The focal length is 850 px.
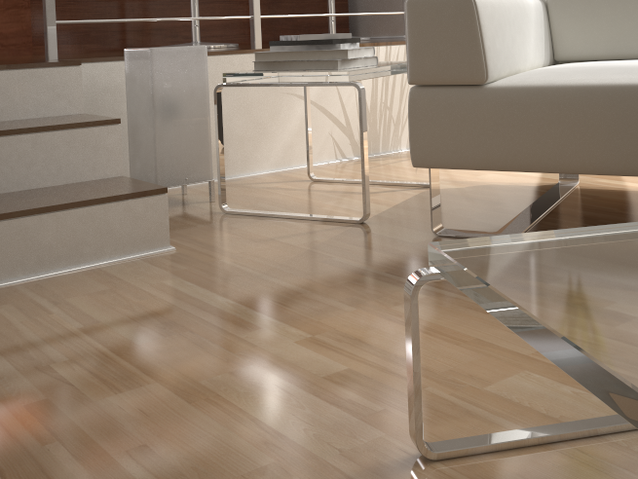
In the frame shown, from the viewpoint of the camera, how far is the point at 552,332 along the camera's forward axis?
737 mm

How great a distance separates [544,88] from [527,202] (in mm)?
708

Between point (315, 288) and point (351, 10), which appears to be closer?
point (315, 288)

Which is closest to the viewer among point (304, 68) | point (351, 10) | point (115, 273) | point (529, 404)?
point (529, 404)

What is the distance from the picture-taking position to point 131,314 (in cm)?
163

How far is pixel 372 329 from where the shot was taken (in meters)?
1.50

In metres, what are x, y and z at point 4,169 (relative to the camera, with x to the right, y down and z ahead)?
(-0.75, -0.17, 2.06)

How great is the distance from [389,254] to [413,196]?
66cm

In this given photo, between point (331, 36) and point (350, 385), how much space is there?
1.26 metres

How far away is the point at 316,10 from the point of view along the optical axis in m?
4.67

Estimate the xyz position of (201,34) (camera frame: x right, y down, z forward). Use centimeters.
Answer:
(-61, -103, 426)

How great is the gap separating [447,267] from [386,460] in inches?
9.9

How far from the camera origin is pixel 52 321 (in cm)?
162

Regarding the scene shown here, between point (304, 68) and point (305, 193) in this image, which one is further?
point (305, 193)

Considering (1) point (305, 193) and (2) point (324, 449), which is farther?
(1) point (305, 193)

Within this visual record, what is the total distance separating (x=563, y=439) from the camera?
1.10 metres

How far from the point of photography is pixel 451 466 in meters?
1.06

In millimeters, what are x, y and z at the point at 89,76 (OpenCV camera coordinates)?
(-725, -506, 2647)

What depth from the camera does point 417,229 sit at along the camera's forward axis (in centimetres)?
218

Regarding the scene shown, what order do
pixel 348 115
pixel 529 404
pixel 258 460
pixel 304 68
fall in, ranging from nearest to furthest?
pixel 258 460 < pixel 529 404 < pixel 304 68 < pixel 348 115

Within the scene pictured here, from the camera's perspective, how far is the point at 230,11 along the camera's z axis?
4338 millimetres

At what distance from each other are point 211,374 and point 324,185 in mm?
1535

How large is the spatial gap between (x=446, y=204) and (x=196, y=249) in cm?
76
